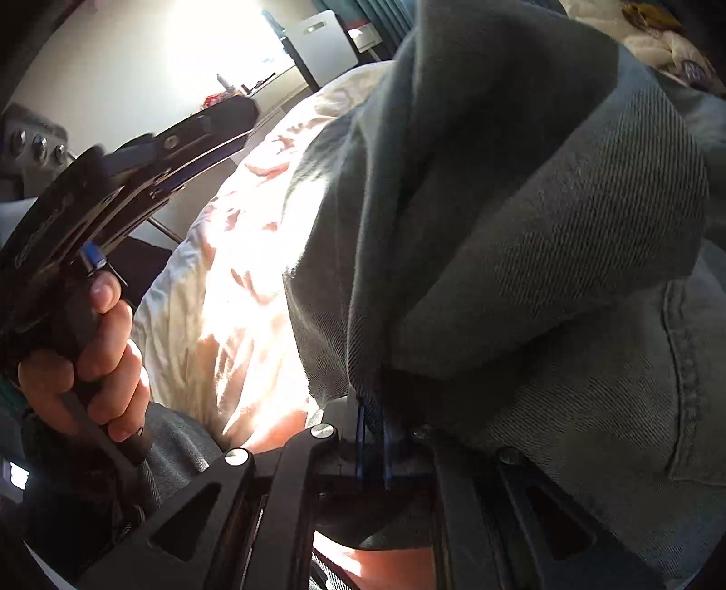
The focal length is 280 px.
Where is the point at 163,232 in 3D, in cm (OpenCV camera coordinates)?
(-113.3, -40.6, 118.8)

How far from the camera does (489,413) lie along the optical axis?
0.082 m

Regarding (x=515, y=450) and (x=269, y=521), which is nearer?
(x=269, y=521)

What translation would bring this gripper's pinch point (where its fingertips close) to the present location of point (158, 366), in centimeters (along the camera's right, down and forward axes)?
(-29.9, 4.8, 17.5)

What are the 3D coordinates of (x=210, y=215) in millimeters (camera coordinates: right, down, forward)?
(-279, -159, 414)

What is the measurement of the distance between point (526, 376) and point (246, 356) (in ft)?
0.711

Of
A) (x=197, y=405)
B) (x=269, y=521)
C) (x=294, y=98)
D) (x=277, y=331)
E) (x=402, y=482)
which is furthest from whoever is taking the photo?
(x=294, y=98)

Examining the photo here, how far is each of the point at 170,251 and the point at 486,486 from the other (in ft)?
5.299

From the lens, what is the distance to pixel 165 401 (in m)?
0.276

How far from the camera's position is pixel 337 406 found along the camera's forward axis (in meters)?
0.098

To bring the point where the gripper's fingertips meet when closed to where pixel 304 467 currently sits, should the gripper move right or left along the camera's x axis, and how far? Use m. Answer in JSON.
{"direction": "left", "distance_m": 0.018}

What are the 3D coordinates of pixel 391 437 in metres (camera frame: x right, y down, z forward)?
(0.007, 0.041, 0.081)

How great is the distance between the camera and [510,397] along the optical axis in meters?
0.078

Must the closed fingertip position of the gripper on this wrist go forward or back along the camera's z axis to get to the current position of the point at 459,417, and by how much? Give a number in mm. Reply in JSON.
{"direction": "back", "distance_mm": 40}

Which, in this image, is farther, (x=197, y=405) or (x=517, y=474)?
(x=197, y=405)

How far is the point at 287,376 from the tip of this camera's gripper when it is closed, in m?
0.084

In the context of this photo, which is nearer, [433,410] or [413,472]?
[413,472]

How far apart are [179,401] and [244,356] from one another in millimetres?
149

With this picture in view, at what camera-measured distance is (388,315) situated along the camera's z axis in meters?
0.093

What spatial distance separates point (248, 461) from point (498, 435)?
7.9 cm

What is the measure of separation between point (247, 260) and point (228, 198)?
207mm

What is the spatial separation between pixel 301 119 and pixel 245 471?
54.4 cm

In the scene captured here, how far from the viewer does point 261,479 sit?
6.4cm

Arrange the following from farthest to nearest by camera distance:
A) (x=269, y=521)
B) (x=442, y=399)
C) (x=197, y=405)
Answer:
1. (x=197, y=405)
2. (x=442, y=399)
3. (x=269, y=521)

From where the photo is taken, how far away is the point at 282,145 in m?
0.410

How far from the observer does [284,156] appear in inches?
14.98

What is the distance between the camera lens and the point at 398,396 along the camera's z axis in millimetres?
98
